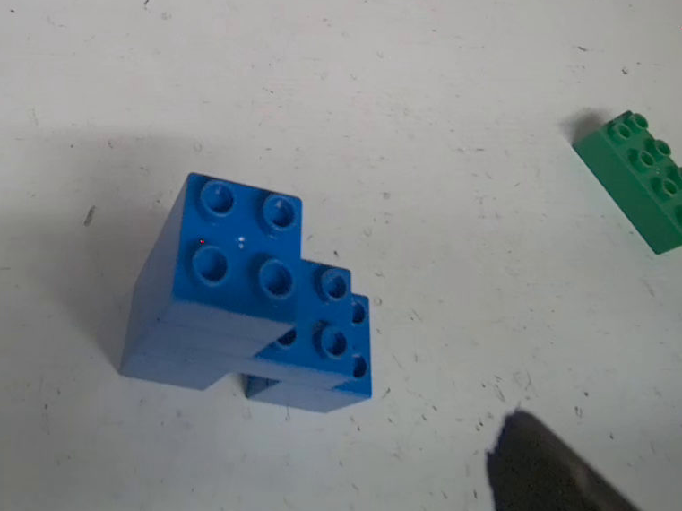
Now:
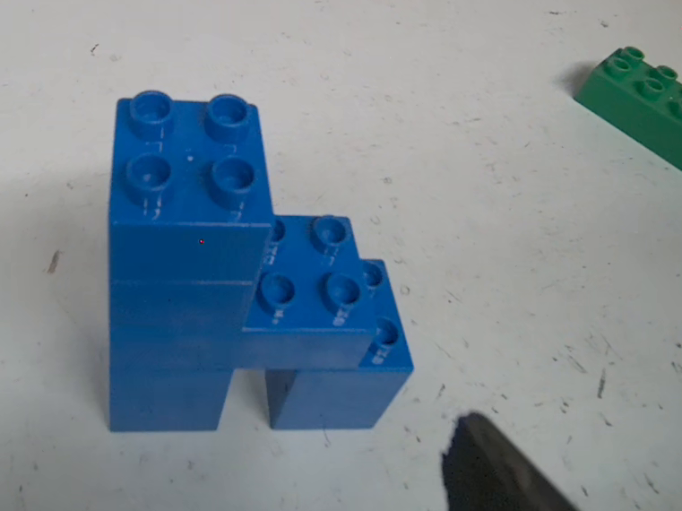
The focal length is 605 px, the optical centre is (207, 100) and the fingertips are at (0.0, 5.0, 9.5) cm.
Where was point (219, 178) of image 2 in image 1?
[264, 281]
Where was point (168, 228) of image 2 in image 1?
[218, 311]
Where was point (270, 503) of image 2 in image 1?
[235, 455]
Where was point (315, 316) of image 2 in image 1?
[307, 358]
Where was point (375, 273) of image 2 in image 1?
[360, 311]
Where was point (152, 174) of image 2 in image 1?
[212, 268]
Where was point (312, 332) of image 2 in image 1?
[302, 368]
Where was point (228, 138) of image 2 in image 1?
[274, 234]
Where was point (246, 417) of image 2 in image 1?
[229, 387]
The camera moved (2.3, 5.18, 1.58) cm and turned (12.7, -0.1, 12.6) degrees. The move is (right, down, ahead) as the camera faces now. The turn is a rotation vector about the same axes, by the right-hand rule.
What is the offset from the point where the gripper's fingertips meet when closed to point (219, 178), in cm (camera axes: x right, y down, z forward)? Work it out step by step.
Same point in image 1: (264, 281)
Lens distortion: small
Without the rotation = (264, 281) rotated by (-12.7, 0.1, -12.6) degrees = (328, 420)
Parallax in y = 420 - 178 = 242 px
Pixels from centre = 420 - 100 = 320 px
Depth = (focal length * move down - pixels from centre * move ahead) / parallax = (605 * 5.18 - 320 * 1.58) / 242 = (3133.9 - 505.6) / 242 = 2628.3 / 242 = 10.9 cm
Right of the camera = (x - centre x) * depth / focal length = (219 - 207) * 10.9 / 605 = 0.2 cm
Down from the camera = (y - centre y) * depth / focal length = (178 - 100) * 10.9 / 605 = 1.4 cm
Offset = (right, down, depth) - fingertips = (0.2, 1.4, 10.9) - (0.0, 5.0, 9.5) = (0.2, -3.6, 1.4) cm
Is that point where the fingertips would close? no
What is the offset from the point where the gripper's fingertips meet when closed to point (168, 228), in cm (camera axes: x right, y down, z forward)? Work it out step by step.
Same point in image 1: (218, 311)
Lens distortion: small
Without the rotation = (218, 311) rotated by (-12.7, 0.1, -12.6) degrees = (287, 467)
Parallax in y = 467 - 228 = 239 px
Pixels from centre = 467 - 100 = 367 px
Depth = (focal length * move down - pixels from centre * move ahead) / parallax = (605 * 5.18 - 367 * 1.58) / 239 = (3133.9 - 579.86) / 239 = 2554.04 / 239 = 10.7 cm
Right of the camera ≈ -0.7 cm
Down from the camera ≈ 2.1 cm
Offset = (right, down, depth) - fingertips = (-0.7, 2.1, 10.7) - (0.0, 5.0, 9.5) = (-0.7, -2.9, 1.2) cm
Is that point where the fingertips would close? no
